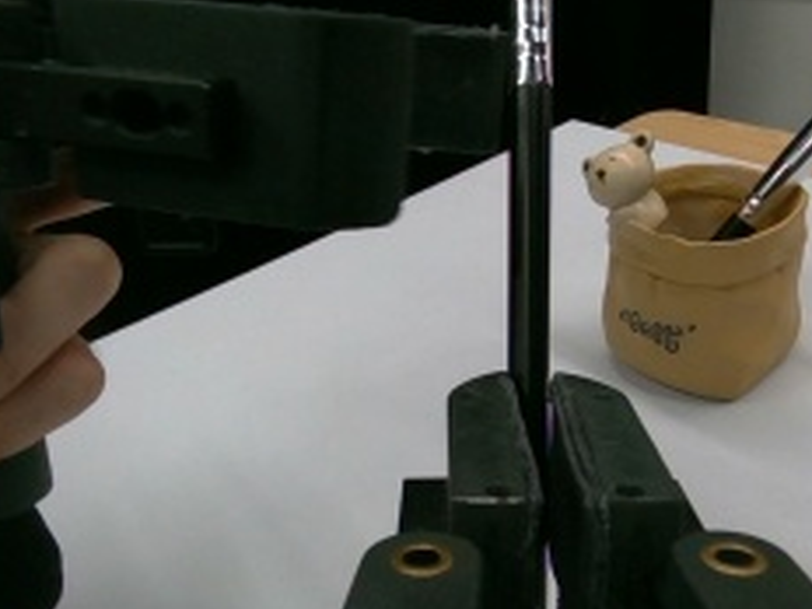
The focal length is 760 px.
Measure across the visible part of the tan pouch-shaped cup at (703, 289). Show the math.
Physical size ≈ 10.1 cm
Edge pixels: (695, 392), (713, 165)
Size in the image = √((713 − 695)² + (392 − 165)²) = 228 px
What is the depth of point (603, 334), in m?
0.382
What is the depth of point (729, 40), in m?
1.524
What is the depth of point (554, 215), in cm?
50.0
